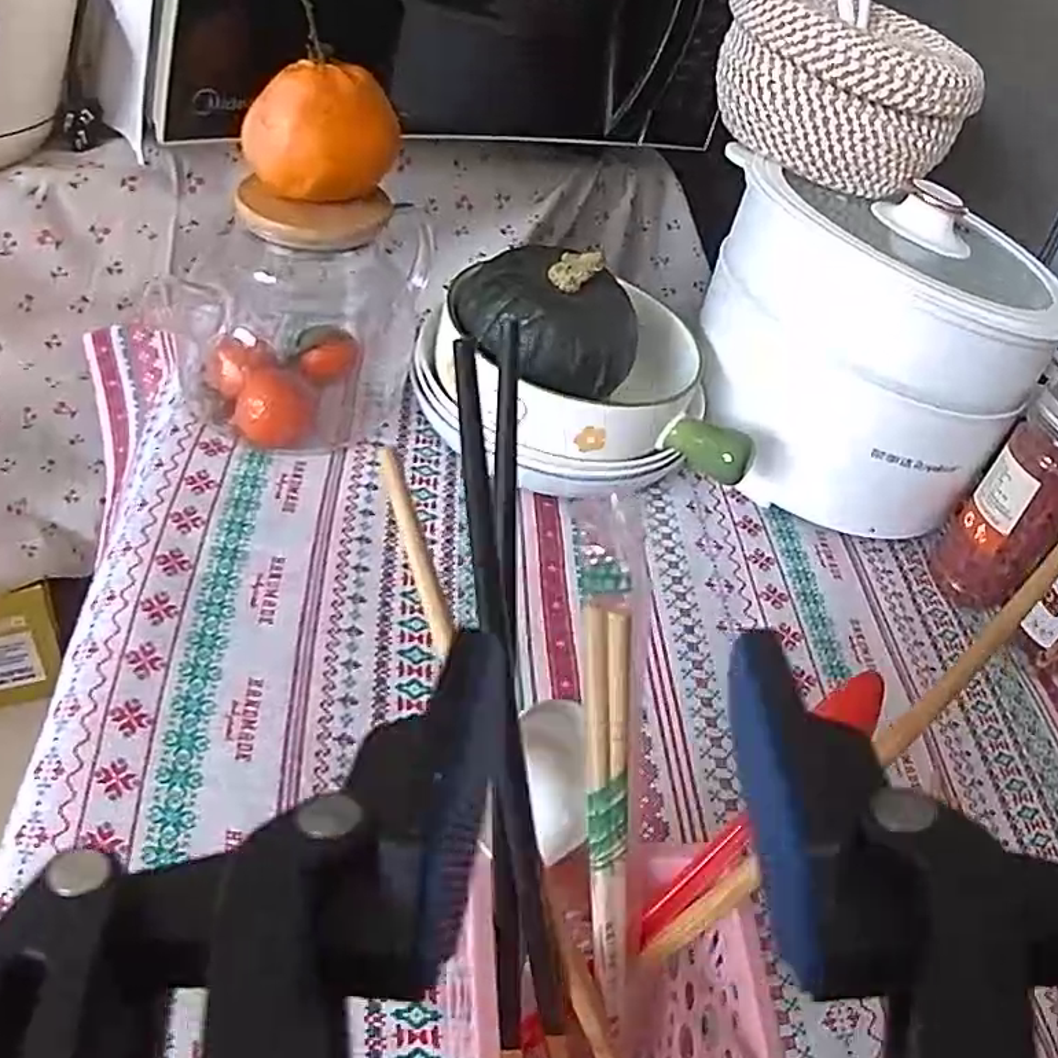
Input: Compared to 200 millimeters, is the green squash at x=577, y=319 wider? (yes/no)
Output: No.
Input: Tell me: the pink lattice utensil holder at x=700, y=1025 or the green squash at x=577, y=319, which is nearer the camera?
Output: The pink lattice utensil holder is closer.
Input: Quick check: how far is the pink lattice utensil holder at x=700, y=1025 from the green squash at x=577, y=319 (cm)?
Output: Around 33.3 centimeters, point to point.
